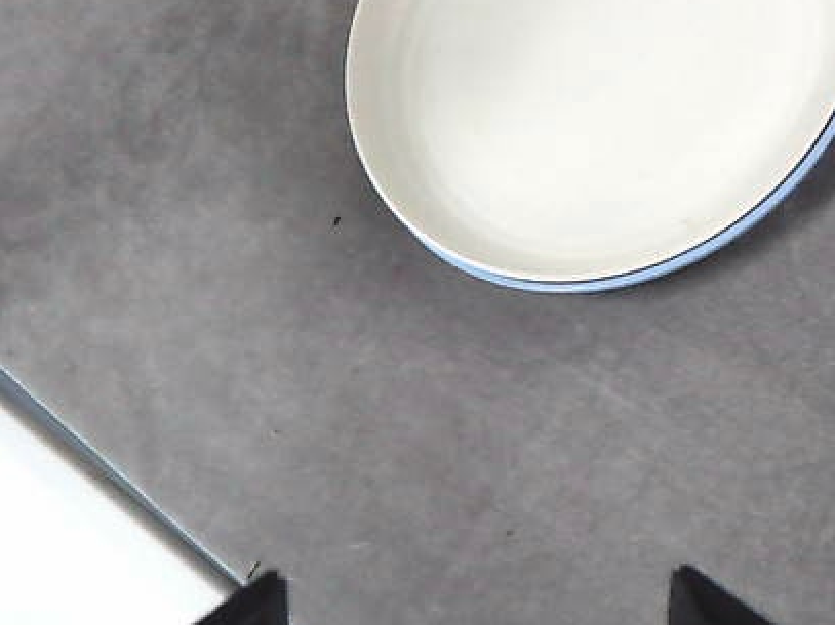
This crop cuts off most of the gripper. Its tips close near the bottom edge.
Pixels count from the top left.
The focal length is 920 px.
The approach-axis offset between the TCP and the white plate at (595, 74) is twenty-nine centimetres.
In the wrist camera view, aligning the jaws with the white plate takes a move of five centimetres to the right and five centimetres up.
